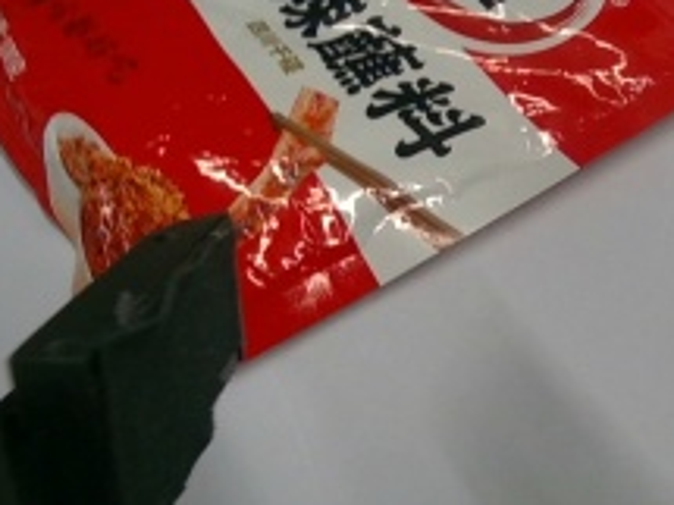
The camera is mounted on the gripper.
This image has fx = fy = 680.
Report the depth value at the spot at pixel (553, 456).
The distance between the lens and the spot at pixel (553, 456) is 0.141 m.
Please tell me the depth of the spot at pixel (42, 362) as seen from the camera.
From the viewpoint of this photo, the spot at pixel (42, 362) is 0.068 m away.
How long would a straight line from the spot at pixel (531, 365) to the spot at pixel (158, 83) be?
The 3D distance between the spot at pixel (531, 365) and the spot at pixel (158, 83) comes to 0.119 m.
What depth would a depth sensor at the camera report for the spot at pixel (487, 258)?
Seen from the camera, the spot at pixel (487, 258) lies at a depth of 0.165 m.
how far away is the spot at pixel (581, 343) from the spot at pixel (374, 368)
The direct distance between the spot at pixel (374, 368) and the spot at pixel (581, 343) works out to 0.048 m.
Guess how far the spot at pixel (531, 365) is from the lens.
The distance from the camera to the spot at pixel (531, 365) comes out to 0.150 m.
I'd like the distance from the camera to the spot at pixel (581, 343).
The spot at pixel (581, 343) has a depth from the camera of 0.151 m.
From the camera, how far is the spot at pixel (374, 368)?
The range from the camera to the spot at pixel (374, 368) is 0.157 m.
